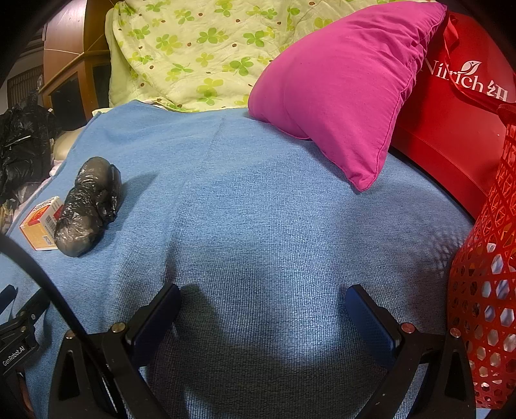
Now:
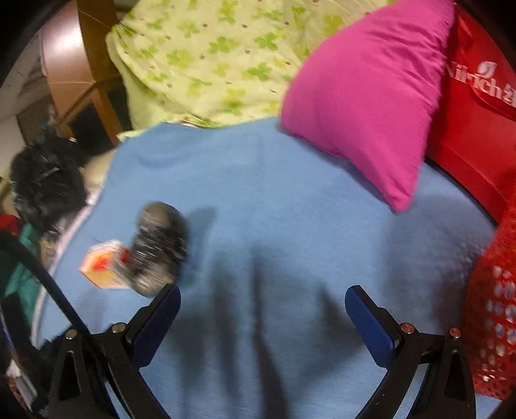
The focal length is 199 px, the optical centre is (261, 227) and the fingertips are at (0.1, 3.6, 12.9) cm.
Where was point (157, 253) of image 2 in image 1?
[82, 204]
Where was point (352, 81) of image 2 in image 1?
[324, 59]
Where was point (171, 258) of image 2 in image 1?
[97, 214]
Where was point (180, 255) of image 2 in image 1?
[108, 213]
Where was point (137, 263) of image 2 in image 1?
[64, 214]
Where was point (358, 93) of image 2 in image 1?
[328, 69]
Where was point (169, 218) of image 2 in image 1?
[108, 175]
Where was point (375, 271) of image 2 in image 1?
[330, 247]
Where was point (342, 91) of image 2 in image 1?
[312, 68]
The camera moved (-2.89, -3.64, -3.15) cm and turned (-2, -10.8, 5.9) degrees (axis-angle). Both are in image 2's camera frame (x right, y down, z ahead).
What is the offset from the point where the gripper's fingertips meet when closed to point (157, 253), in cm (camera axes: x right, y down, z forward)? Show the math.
Match in image 1: (82, 204)
Lens distortion: too large to triangulate
Estimated depth ~ 18.4 cm
Right of the camera ~ -10.7 cm
Down from the camera ~ 2.7 cm
From the fingertips = (right, down, depth) - fingertips = (-10.7, 2.7, 18.4) - (0.1, 3.6, 12.9) = (-10.8, -0.9, 5.5) cm
If I closed now, would that point be between the fingertips? no
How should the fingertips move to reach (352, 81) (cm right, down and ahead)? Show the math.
Match in image 1: (324, 59)
Lens distortion: too large to triangulate
Estimated depth ~ 17.6 cm
Right of the camera ~ 11.3 cm
Down from the camera ~ -18.1 cm
From the fingertips = (right, down, depth) - fingertips = (11.3, -18.1, 17.6) - (0.1, 3.6, 12.9) = (11.2, -21.7, 4.7) cm
If I closed now, would that point be between the fingertips? no
